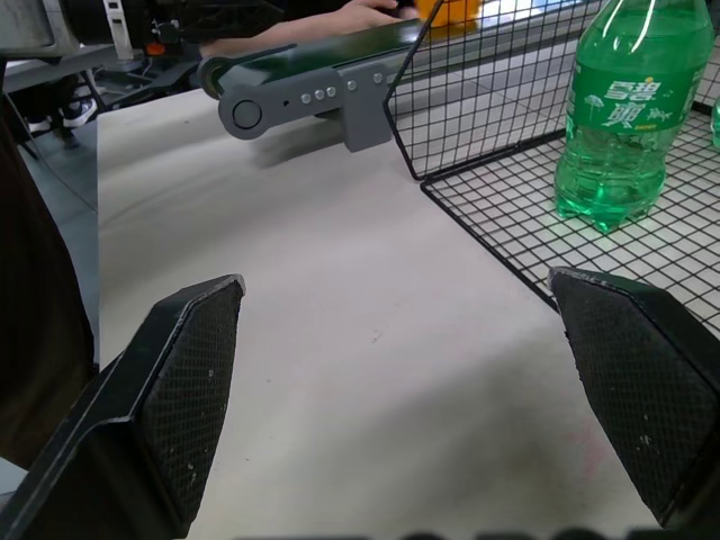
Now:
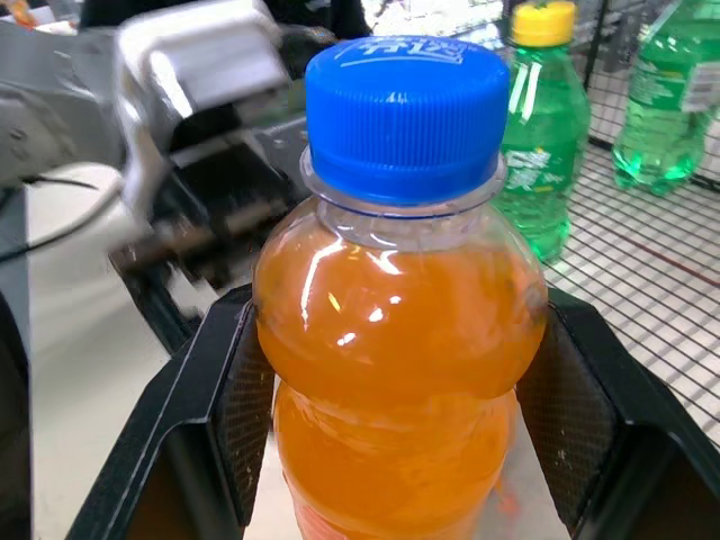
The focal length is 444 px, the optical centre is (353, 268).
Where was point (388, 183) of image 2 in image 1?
out of view
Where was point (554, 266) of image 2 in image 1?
[640, 222]
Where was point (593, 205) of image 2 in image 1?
[686, 166]
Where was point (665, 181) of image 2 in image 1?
out of view
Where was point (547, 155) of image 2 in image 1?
[656, 85]
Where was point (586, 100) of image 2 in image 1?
[711, 27]
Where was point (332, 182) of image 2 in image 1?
out of view
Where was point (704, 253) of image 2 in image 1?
out of view
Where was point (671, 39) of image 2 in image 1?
out of view
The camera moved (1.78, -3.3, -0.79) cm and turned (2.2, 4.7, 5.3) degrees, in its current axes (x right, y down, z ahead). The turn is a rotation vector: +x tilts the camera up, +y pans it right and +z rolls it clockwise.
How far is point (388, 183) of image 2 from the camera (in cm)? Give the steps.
In image 1: out of view, so can't triangulate
Estimated depth ≈ 5.9 cm
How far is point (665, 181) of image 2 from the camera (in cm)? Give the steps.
In image 1: out of view, so can't triangulate
Estimated depth ≈ 33.9 cm
